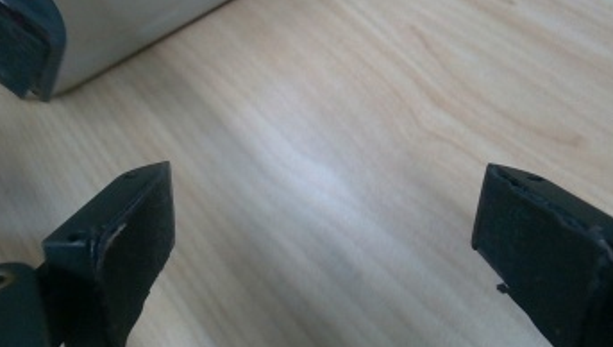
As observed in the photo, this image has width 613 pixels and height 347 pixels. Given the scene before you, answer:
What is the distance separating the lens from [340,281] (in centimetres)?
14.3

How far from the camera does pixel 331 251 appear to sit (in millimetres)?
149

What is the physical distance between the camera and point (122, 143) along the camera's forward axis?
17.2 cm

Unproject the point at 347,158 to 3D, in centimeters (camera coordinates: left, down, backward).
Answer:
(-1.7, -0.7, -16.9)

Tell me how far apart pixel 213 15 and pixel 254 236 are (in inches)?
5.33

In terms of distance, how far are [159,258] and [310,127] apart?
0.352ft

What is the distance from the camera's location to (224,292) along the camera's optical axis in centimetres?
14.0

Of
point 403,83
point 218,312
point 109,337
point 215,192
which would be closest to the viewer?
point 109,337

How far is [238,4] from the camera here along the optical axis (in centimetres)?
22.1

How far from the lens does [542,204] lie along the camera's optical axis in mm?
76

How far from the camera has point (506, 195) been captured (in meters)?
0.086

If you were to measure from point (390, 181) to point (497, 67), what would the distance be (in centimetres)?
8.9

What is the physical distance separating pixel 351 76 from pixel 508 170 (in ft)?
0.384

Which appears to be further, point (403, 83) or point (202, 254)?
point (403, 83)

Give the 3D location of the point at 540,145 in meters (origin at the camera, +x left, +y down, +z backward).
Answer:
(-0.102, -0.012, -0.174)

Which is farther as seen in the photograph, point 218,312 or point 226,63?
point 226,63

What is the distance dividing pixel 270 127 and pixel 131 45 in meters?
0.086

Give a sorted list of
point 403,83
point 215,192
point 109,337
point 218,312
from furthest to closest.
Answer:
1. point 403,83
2. point 215,192
3. point 218,312
4. point 109,337

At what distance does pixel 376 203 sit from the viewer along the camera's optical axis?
6.26 inches

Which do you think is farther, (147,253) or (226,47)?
(226,47)

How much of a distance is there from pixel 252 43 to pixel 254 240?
11.0 centimetres

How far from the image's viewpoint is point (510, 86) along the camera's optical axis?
7.51 inches

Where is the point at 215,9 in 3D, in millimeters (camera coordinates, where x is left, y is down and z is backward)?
(52, -94, -218)
